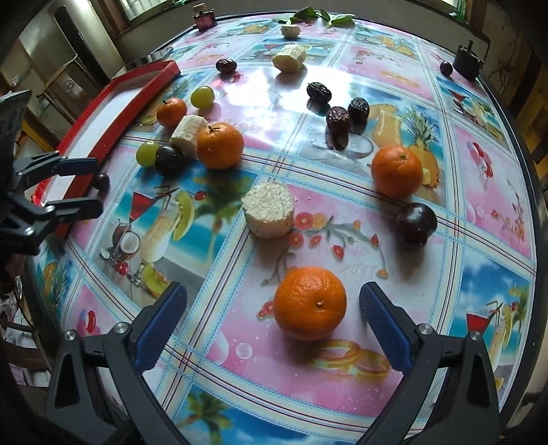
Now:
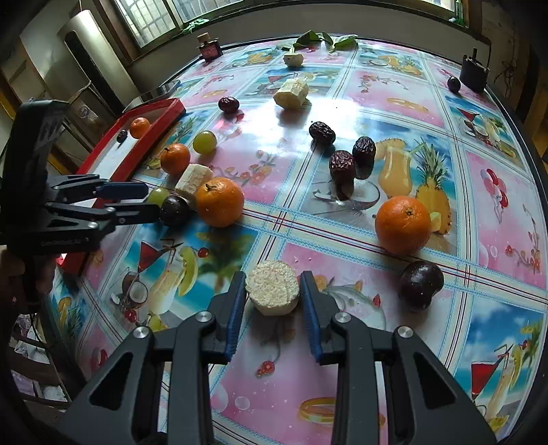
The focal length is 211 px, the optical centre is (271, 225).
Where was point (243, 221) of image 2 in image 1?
[242, 166]
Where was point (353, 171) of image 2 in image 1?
[349, 125]
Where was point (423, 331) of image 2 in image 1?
[420, 273]
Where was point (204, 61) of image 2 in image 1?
[197, 30]
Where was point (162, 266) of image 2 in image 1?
[156, 213]
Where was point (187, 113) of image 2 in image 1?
[182, 75]
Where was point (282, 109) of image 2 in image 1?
[279, 71]
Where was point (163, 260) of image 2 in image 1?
[157, 207]
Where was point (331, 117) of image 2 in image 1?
[327, 81]
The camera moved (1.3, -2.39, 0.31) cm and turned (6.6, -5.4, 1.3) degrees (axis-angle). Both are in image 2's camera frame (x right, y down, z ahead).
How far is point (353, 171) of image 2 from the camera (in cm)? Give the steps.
Same point in image 1: (349, 125)
Lens distortion: too large to triangulate
Estimated depth ≈ 13.8 cm
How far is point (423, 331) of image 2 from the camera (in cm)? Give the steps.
Same point in image 1: (420, 273)
Lens distortion: too large to triangulate
Estimated depth ≈ 9.0 cm
